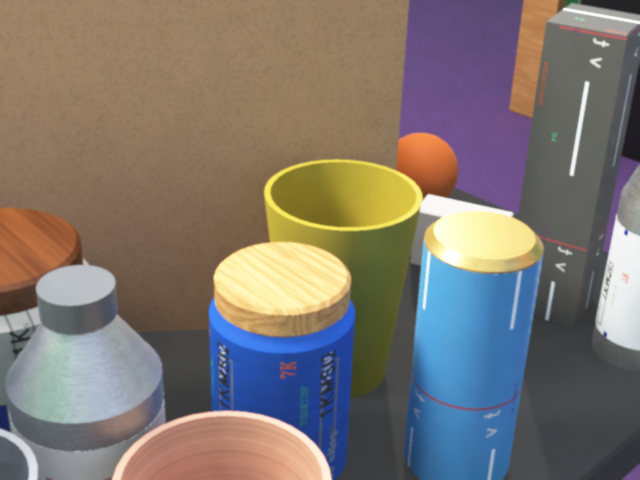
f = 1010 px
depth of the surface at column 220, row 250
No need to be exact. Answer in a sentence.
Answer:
I'd say 23 inches.
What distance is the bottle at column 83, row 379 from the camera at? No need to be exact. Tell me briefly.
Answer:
Around 15 inches.
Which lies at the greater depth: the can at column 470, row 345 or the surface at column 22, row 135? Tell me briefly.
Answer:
the surface at column 22, row 135
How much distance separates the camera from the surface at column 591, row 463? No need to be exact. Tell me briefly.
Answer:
Looks like 20 inches.
